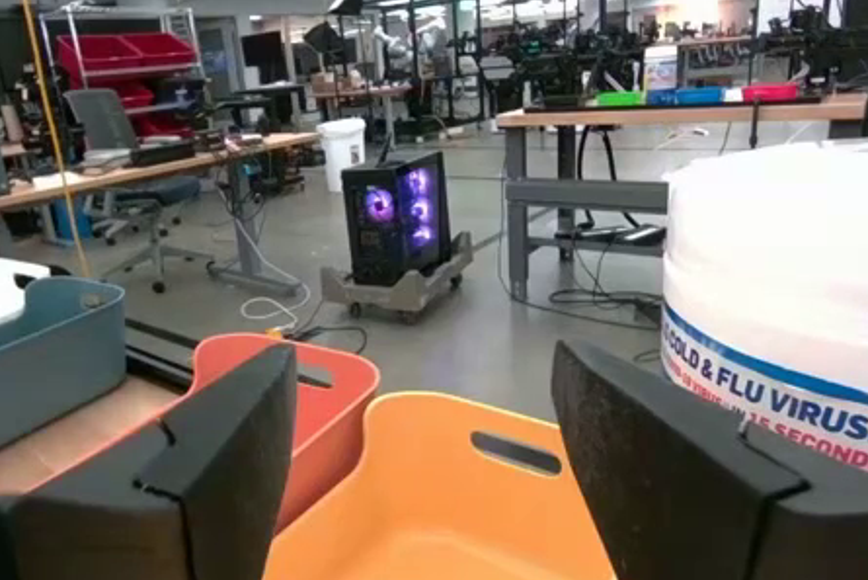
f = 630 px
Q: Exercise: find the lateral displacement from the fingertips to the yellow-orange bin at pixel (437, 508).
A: 1.2 inches right
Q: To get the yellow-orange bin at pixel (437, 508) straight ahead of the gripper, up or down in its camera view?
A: Down
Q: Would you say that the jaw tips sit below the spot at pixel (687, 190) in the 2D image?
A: Yes
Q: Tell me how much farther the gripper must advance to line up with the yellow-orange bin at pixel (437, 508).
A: Around 7.0 inches
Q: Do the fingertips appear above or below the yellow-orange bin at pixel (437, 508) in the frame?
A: Above
